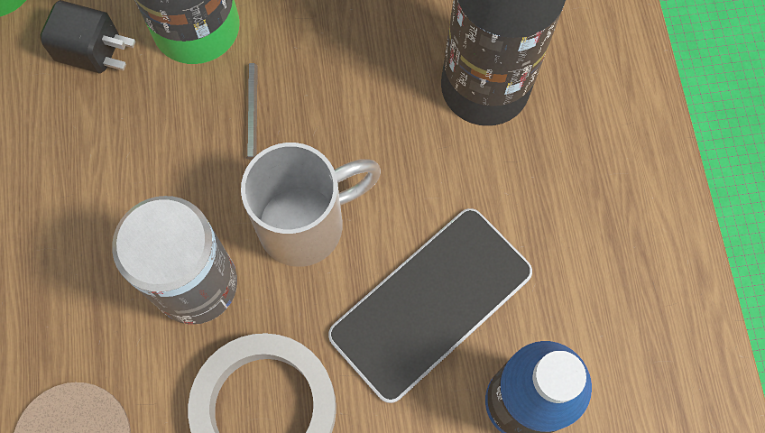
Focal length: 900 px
Of the bottle at pixel 539,390 and the mug at pixel 299,199, the lower depth value goes to the bottle.
The real width of the mug at pixel 299,199 is roughly 3 in.
In camera coordinates, the charger has a depth of 28 in.
